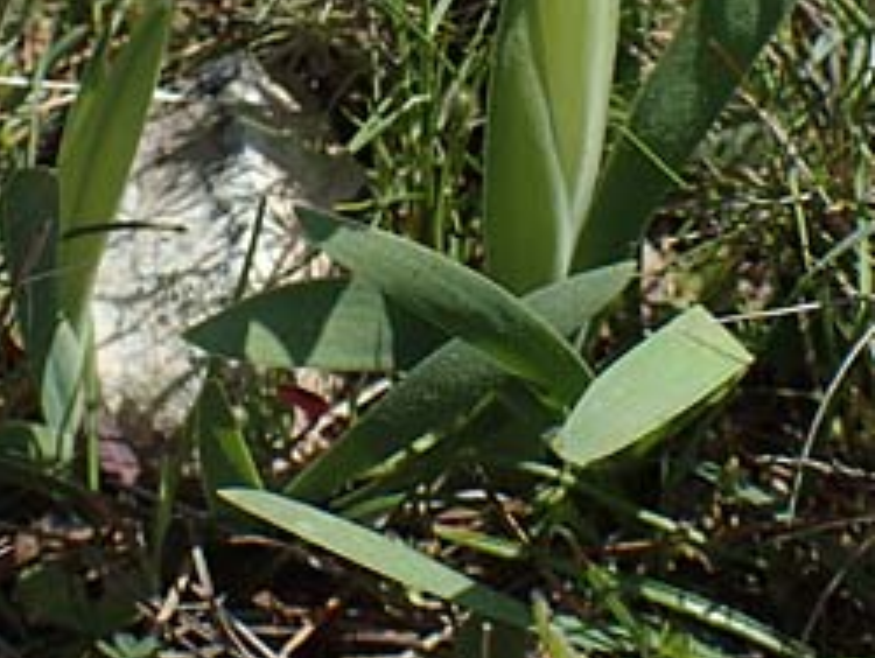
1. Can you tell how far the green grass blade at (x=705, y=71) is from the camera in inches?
Roughly 16.8 inches from the viewpoint.
